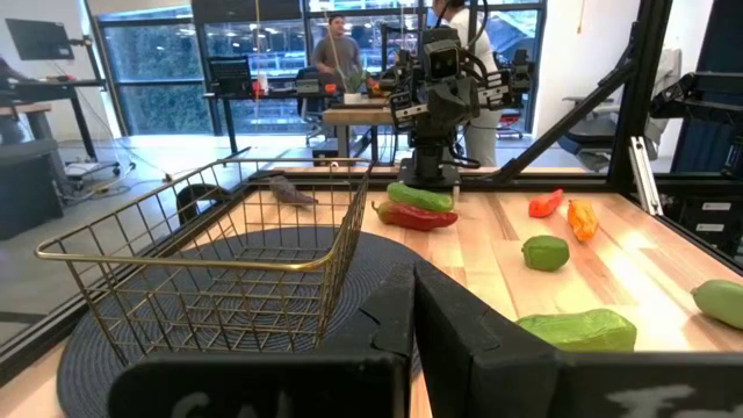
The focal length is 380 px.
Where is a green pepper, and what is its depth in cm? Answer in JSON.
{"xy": [437, 202], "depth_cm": 59.0}
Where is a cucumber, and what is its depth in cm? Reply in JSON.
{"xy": [718, 295], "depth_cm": 35.2}
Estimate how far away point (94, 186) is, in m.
3.619
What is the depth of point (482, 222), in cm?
60.8
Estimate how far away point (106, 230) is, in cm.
276.6
